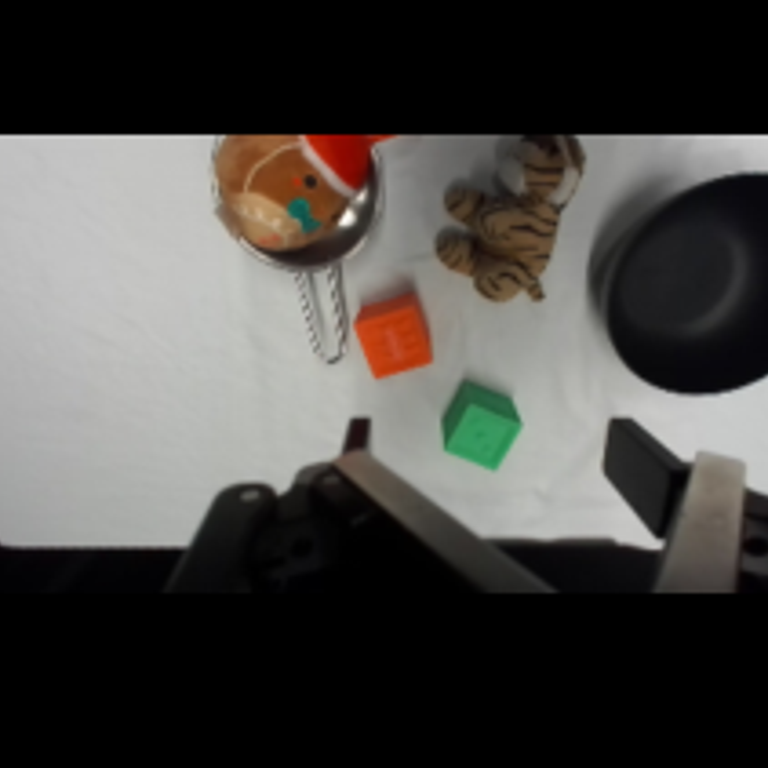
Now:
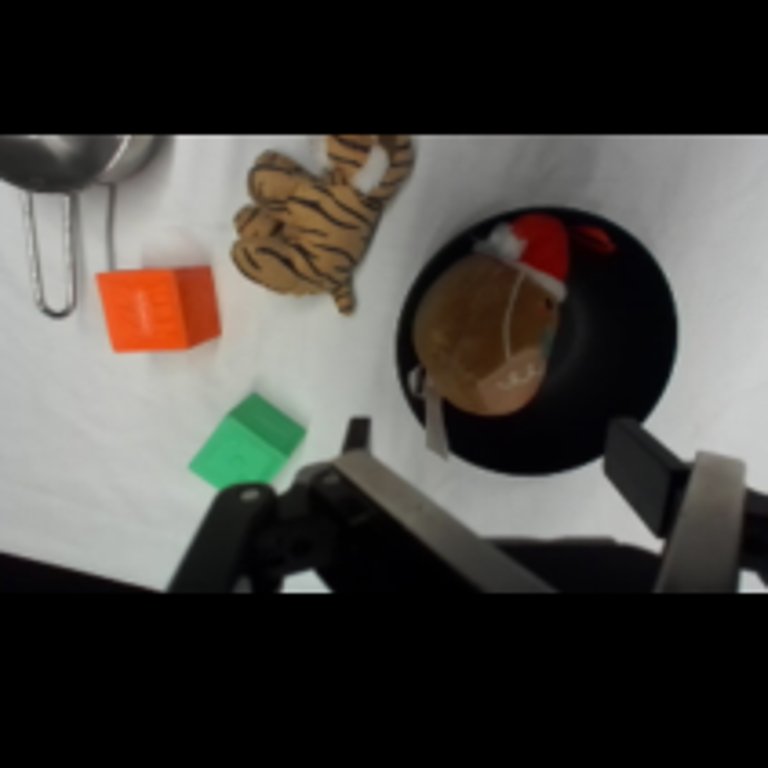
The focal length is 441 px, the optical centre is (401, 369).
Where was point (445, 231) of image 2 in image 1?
[608, 210]
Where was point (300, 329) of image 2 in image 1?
[495, 322]
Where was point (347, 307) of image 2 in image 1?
[538, 296]
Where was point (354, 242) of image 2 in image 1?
[552, 244]
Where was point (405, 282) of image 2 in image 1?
[579, 261]
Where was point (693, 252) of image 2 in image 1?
out of view
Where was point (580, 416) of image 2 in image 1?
[755, 333]
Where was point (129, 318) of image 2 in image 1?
[383, 350]
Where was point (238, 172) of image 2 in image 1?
[426, 210]
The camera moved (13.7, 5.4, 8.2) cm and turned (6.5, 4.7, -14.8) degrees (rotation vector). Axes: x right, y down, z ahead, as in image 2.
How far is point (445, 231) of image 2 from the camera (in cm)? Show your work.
In image 1: (608, 210)
Lens distortion: small
With the camera's turn undone = (608, 210) rotated by (-6.5, -4.7, 14.8) degrees = (586, 318)
Shift in x = 586 - 445 = 141 px
Pixels from centre = 586 - 401 = 185 px
Depth = (focal length * move right - pixels from centre * move ahead) / shift = (441 * 13.7 - 185 * 8.2) / 141 = (6041.7 - 1517) / 141 = 4524.7 / 141 = 32.1 cm
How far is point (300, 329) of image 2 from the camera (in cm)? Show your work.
In image 1: (495, 322)
Lens distortion: small
With the camera's turn undone = (495, 322) rotated by (-6.5, -4.7, 14.8) degrees = (460, 392)
Shift in x = 460 - 300 = 160 px
Pixels from centre = 460 - 401 = 59 px
Depth = (focal length * move right - pixels from centre * move ahead) / shift = (441 * 13.7 - 59 * 8.2) / 160 = (6041.7 - 483.8) / 160 = 5557.9 / 160 = 34.7 cm
